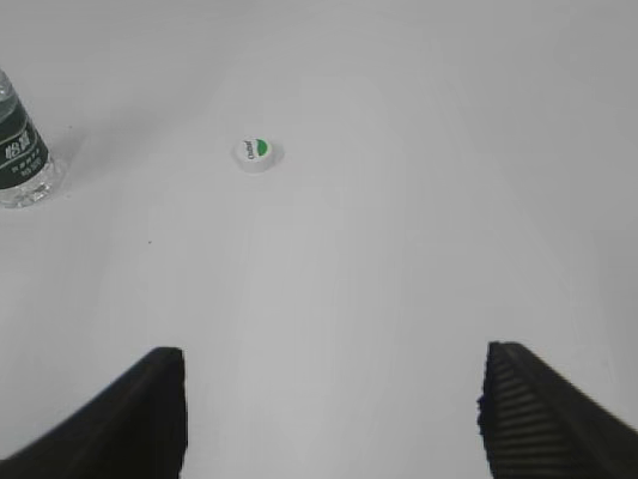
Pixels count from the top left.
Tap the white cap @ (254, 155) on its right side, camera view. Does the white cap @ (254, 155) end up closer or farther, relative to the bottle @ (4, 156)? Closer
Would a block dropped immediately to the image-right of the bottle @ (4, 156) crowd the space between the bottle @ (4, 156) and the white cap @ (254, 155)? Yes
